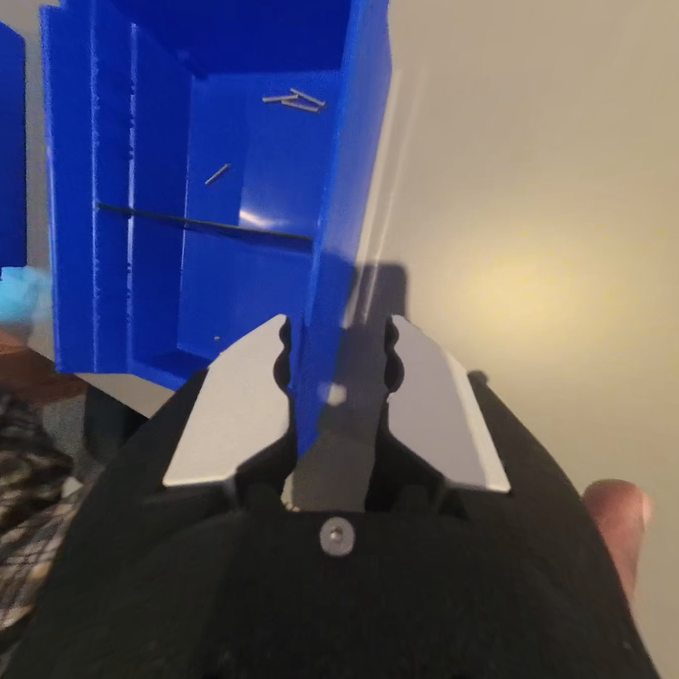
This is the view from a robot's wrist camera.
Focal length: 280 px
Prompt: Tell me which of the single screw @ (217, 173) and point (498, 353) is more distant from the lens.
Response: The single screw @ (217, 173) is further away.

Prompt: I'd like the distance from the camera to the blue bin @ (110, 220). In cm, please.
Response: I'd say 23.3 centimeters.

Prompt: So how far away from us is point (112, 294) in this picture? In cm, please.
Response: 24.8 centimeters.

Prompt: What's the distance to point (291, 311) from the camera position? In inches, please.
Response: 10.4 inches.

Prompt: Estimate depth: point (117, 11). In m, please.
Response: Around 0.203 meters.

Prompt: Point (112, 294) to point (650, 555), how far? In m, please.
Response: roughly 0.457 meters

